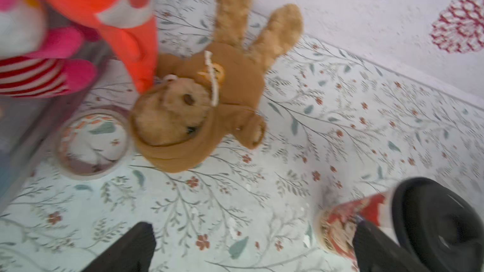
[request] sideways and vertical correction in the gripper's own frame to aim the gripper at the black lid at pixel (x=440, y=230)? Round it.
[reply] Right: 0.16 metres, down: 0.08 metres
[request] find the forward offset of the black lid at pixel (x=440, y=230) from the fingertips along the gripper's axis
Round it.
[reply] Roughly 0.06 metres
